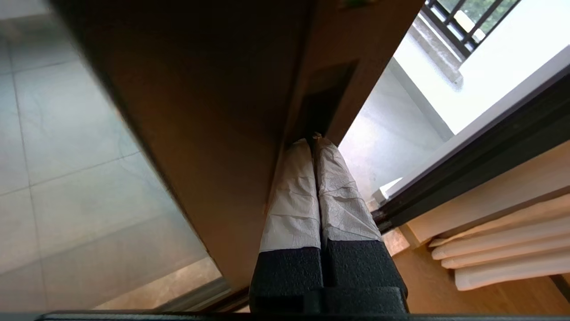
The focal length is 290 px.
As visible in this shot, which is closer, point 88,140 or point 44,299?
point 44,299

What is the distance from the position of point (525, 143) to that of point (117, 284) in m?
1.28

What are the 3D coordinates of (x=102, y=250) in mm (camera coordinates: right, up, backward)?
(-661, -306, -1050)

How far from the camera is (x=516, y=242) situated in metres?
0.82

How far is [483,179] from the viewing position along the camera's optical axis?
2.514 ft

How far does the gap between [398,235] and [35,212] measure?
140.6cm

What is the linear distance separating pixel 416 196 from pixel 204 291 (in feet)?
2.72

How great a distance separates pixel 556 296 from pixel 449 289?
0.50 meters

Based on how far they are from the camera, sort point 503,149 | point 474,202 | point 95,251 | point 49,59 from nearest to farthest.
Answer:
point 503,149, point 474,202, point 95,251, point 49,59

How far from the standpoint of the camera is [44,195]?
109.9 centimetres

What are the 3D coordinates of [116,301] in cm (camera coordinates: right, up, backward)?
(-57.4, -46.3, -98.7)

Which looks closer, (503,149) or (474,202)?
(503,149)

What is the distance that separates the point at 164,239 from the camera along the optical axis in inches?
43.27

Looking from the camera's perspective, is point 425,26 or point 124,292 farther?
point 425,26

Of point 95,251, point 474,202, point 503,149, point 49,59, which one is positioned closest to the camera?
point 503,149

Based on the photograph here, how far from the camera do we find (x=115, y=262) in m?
1.04

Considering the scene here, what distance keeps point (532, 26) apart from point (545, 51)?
11.3 centimetres

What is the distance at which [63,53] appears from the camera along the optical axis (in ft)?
4.54

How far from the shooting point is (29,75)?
4.278 feet

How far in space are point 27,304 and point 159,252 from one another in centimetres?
42.4

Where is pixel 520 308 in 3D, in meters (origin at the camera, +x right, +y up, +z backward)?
(0.940, -0.564, -1.131)

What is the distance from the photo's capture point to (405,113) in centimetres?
155.2

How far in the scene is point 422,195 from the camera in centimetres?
100.6
